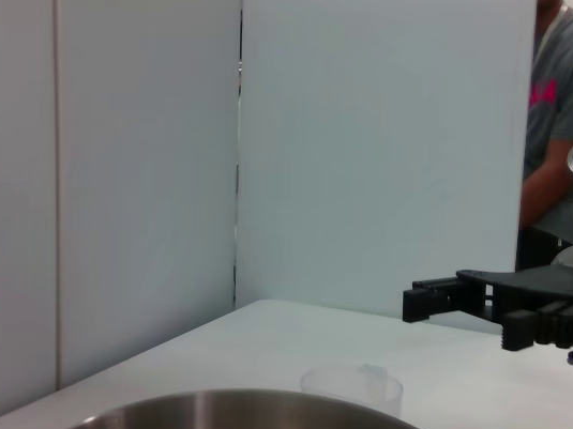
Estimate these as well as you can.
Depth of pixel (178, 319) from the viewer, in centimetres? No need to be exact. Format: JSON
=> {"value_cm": 83}
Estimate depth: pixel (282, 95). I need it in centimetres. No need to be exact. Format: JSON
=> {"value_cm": 93}
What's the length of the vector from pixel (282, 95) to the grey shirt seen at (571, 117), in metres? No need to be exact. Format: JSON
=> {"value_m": 0.58}
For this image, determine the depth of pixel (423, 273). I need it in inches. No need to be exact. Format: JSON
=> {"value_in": 35}
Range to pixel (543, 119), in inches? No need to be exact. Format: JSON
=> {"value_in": 49}
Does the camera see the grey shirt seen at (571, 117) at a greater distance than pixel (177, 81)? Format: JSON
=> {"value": true}
